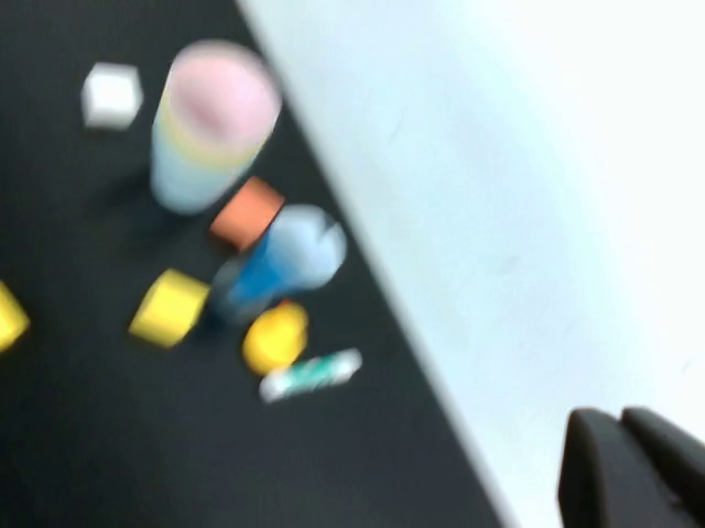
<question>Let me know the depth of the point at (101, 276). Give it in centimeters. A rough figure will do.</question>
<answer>53 cm</answer>
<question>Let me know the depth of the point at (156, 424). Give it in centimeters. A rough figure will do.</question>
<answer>51 cm</answer>
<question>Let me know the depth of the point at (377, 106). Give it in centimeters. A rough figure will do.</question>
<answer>65 cm</answer>
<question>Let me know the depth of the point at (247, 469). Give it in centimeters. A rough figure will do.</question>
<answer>54 cm</answer>
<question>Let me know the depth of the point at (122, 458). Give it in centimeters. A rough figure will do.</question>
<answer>50 cm</answer>
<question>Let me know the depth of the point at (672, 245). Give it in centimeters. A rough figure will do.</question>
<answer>49 cm</answer>
